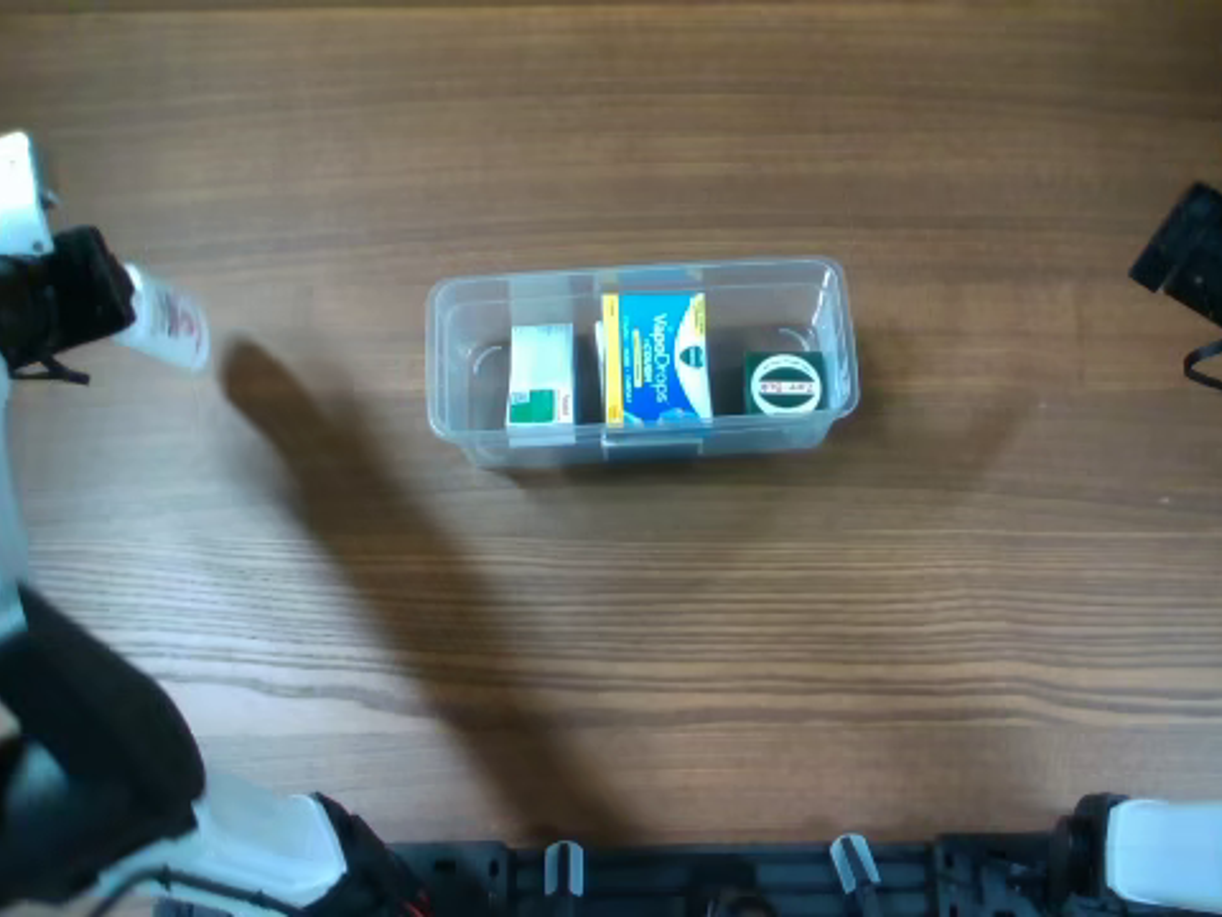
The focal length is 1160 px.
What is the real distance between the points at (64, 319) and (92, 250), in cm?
4.6
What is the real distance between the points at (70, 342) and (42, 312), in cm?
5.2
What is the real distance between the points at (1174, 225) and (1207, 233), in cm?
2.6
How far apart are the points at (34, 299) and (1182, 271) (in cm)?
67.0
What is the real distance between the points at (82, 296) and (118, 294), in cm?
2.2
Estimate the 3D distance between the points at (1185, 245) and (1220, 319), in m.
0.052
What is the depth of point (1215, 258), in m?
0.689
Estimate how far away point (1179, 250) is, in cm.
71.1
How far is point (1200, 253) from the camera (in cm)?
69.0
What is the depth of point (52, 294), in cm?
68.4
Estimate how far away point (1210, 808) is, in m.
0.576
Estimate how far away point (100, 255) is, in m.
0.709
